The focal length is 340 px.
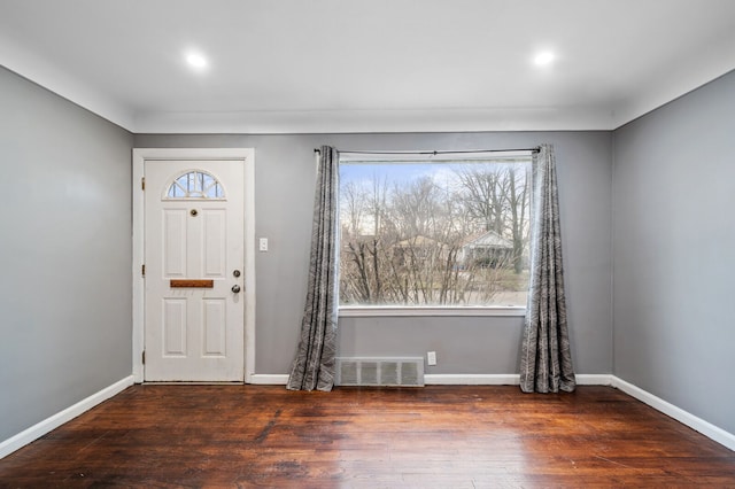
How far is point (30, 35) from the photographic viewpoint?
1928mm

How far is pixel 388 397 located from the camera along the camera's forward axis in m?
2.80

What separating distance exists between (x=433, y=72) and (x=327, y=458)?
260 centimetres

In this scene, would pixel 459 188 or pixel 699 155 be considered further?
pixel 459 188

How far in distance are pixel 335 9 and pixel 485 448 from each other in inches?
104

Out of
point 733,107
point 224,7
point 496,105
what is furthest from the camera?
point 496,105

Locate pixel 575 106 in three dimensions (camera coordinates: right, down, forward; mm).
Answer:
(1816, -1205, 2957)

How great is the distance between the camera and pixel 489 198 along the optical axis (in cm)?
317

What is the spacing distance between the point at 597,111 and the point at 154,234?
13.5ft

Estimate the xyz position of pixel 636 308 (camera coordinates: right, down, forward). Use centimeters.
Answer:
(223, 53, 281)

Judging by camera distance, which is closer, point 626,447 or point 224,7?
point 224,7

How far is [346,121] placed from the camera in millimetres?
3068

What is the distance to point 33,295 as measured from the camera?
2.19 metres

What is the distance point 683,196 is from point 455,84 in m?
1.80

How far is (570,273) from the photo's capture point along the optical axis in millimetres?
3059

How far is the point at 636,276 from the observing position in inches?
110

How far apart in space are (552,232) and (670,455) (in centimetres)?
165

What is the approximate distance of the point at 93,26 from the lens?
74.4 inches

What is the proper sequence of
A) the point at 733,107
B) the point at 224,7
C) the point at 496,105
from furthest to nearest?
the point at 496,105 > the point at 733,107 > the point at 224,7

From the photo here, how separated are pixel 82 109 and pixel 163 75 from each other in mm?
736

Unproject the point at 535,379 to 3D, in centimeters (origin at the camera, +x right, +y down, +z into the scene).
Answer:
(145, 116, 292)

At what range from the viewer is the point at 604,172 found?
3062mm
